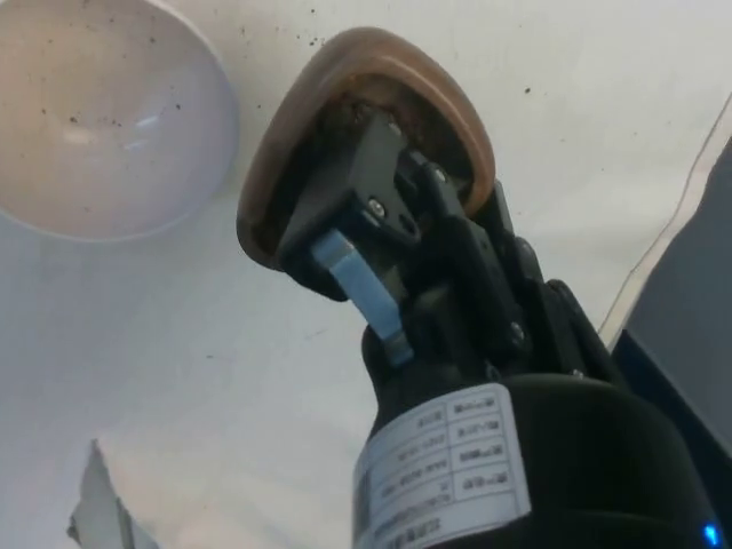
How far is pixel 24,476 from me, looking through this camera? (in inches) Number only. 19.4
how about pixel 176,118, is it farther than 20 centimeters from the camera yes
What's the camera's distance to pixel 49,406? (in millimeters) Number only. 460
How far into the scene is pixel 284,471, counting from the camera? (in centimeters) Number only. 58.2
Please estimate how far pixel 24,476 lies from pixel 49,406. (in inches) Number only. 2.8
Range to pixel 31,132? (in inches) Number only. 12.9
